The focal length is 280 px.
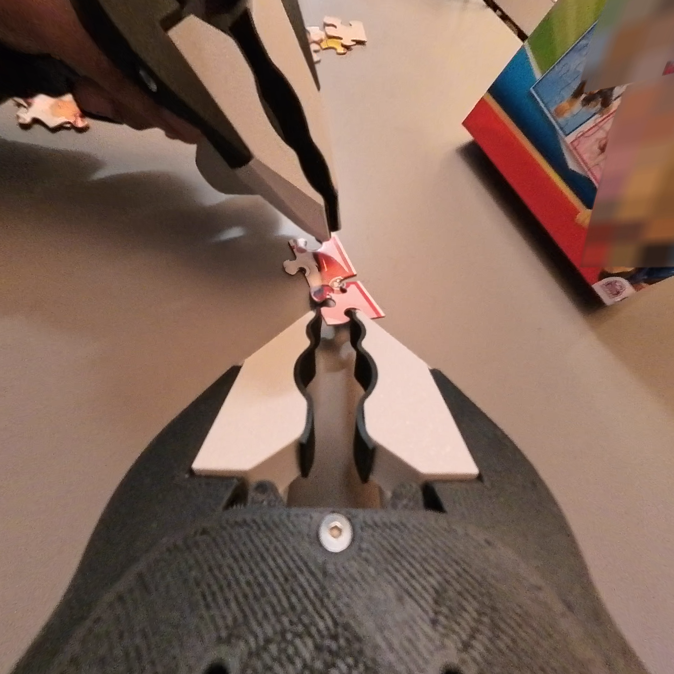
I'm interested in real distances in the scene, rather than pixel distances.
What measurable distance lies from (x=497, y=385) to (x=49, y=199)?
296mm

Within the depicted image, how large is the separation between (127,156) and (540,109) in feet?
0.924

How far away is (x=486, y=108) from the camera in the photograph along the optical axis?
0.711 ft

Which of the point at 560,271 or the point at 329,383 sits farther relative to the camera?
the point at 560,271

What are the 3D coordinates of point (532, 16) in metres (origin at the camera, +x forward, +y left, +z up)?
(0.349, -0.242, 0.395)

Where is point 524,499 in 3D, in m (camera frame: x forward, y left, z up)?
(0.059, -0.039, -0.034)

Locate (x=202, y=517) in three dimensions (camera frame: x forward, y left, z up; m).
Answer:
(0.055, 0.026, -0.035)

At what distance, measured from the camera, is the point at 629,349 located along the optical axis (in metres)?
0.195

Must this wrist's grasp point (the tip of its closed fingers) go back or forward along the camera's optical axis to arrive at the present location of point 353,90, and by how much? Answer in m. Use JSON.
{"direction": "forward", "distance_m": 0.098}

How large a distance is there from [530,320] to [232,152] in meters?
0.200

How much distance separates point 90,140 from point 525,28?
478 mm

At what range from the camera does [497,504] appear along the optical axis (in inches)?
2.28

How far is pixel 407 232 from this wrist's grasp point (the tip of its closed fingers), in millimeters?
95

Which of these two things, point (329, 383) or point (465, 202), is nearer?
point (329, 383)

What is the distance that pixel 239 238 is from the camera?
18.3 cm

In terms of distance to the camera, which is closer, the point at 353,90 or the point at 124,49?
the point at 124,49

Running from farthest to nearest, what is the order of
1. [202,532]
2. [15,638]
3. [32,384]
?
1. [32,384]
2. [15,638]
3. [202,532]

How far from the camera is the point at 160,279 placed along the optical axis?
0.166 meters

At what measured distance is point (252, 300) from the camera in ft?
0.556

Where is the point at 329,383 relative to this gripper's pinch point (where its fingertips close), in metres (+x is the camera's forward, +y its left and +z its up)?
(0.006, 0.004, -0.040)

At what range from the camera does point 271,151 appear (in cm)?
12.3

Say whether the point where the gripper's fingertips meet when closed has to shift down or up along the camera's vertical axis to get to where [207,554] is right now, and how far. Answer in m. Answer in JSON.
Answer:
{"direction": "down", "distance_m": 0.051}

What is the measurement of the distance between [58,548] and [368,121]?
329 millimetres

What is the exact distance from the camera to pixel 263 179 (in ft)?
0.414

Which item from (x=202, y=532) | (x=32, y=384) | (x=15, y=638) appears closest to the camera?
(x=202, y=532)

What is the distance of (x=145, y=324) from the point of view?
0.156 meters

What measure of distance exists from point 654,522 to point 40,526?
30.4cm
